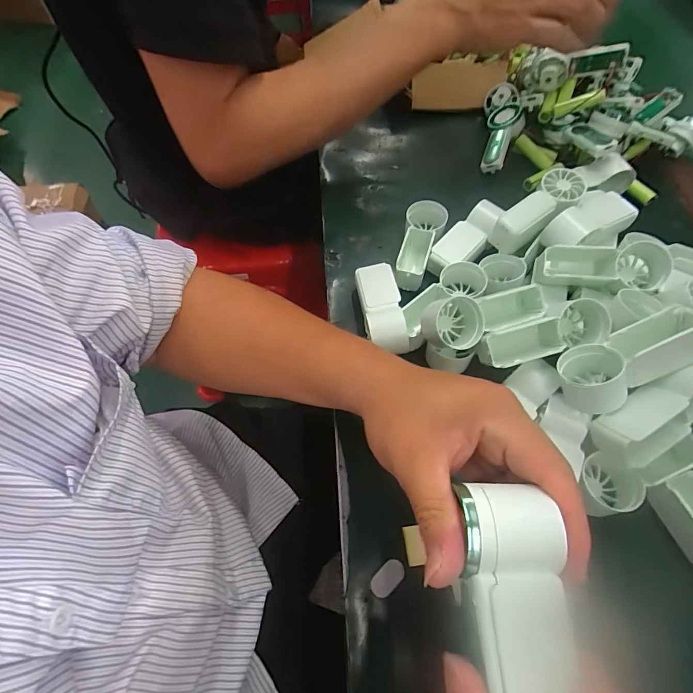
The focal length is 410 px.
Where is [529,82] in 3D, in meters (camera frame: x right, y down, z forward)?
(0.225, -0.324, 0.498)

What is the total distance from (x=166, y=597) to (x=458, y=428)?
0.216m

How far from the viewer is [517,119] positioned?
0.471 m

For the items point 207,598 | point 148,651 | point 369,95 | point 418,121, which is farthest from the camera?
point 418,121

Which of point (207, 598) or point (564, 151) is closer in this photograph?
point (207, 598)

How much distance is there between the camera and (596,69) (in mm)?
455

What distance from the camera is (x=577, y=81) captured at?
473 millimetres

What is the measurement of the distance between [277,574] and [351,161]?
0.556 m

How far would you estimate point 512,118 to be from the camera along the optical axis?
0.475 metres

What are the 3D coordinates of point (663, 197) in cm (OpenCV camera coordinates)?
(33.9, -16.0, 43.4)

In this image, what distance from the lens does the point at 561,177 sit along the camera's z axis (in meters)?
0.373

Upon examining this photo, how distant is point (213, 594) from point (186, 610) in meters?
0.020

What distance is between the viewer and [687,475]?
277 mm

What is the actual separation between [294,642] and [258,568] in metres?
0.263

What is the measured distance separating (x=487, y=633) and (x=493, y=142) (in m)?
0.485

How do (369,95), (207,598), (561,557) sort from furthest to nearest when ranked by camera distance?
(369,95) > (207,598) > (561,557)

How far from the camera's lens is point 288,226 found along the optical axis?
63.1cm

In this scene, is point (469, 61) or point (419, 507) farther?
point (469, 61)

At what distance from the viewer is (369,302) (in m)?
0.353

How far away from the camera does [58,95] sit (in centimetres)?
62.4

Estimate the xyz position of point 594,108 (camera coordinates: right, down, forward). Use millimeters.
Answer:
(267, -257, 438)

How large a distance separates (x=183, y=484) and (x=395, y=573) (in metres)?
0.167

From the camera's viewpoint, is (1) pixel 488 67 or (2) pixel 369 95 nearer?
(2) pixel 369 95
